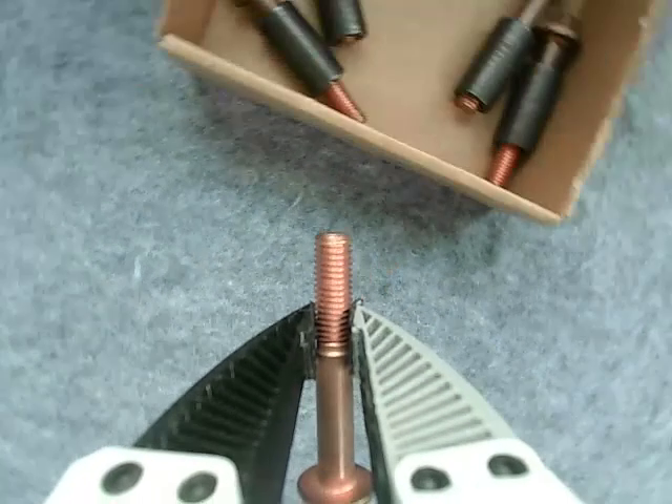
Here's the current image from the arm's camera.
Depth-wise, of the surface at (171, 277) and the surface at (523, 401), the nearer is the surface at (171, 277).
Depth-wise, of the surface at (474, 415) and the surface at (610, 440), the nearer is the surface at (474, 415).
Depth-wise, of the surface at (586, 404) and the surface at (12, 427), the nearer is the surface at (12, 427).
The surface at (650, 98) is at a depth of 9 inches.
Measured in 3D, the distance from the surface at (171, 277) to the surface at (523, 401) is 8 inches.
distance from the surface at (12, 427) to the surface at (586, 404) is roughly 11 inches
